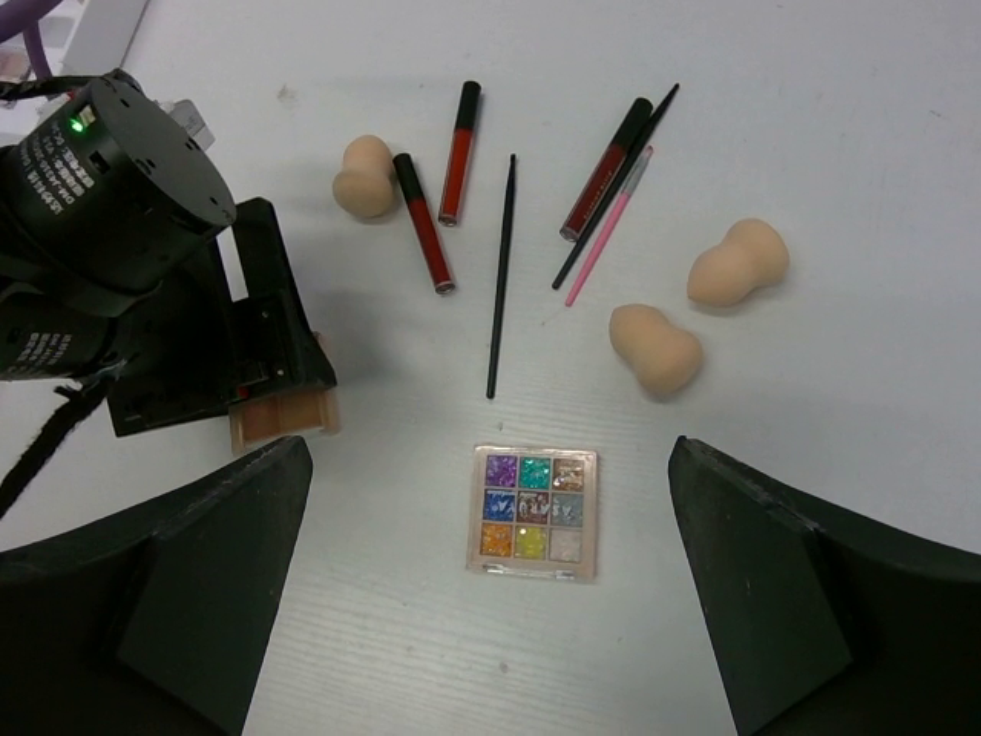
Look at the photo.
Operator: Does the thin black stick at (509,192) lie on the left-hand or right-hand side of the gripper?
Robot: Right
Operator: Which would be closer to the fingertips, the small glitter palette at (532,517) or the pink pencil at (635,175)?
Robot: The small glitter palette
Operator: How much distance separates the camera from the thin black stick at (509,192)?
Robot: 391 millimetres
